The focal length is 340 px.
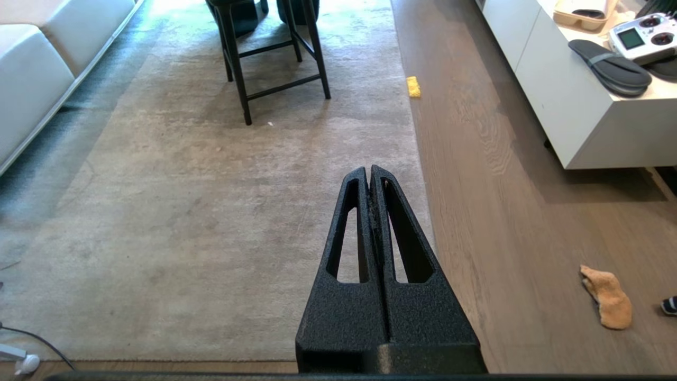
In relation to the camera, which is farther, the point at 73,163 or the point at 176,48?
the point at 176,48

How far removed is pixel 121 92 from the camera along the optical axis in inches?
69.51

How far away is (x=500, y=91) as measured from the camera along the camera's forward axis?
164.1 cm

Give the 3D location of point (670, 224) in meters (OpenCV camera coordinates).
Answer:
(1.146, 0.095, 1.171)

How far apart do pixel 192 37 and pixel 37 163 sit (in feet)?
3.596

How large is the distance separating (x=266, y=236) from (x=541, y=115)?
1.145 meters

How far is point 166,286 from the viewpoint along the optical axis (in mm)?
1106

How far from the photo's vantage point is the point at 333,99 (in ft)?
5.396

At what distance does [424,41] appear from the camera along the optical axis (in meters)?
1.946

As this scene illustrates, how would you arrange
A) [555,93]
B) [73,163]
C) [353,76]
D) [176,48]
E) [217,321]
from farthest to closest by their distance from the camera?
[176,48] → [353,76] → [73,163] → [555,93] → [217,321]

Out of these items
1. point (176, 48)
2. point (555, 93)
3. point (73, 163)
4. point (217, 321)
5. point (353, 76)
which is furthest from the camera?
point (176, 48)

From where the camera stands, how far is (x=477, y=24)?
2.042 meters

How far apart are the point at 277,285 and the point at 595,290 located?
0.958 meters

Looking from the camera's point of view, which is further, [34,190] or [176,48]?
[176,48]

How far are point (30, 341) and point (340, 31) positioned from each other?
6.465ft

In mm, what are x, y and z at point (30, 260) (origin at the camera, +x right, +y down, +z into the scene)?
(-1068, 223, 1186)

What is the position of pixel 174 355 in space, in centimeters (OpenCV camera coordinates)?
(-47.1, 45.8, 98.0)

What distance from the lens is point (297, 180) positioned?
1.349 metres

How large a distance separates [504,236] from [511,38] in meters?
0.981

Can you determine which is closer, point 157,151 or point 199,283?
point 199,283

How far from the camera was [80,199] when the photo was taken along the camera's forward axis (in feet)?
4.392

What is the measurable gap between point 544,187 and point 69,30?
2146 millimetres

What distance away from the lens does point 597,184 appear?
1.284 meters
